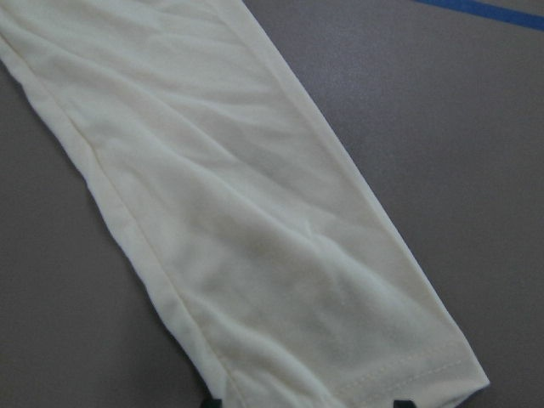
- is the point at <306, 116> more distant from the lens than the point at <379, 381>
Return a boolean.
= True
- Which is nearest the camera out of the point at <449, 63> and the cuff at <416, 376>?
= cuff at <416, 376>
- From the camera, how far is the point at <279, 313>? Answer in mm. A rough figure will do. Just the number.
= 166
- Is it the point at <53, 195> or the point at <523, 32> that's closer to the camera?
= point at <53, 195>
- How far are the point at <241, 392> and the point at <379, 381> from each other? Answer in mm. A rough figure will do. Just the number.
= 56
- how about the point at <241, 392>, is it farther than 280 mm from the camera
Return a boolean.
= False
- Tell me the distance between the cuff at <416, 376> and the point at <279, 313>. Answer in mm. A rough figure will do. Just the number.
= 62
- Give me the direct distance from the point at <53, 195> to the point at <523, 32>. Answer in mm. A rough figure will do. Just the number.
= 260
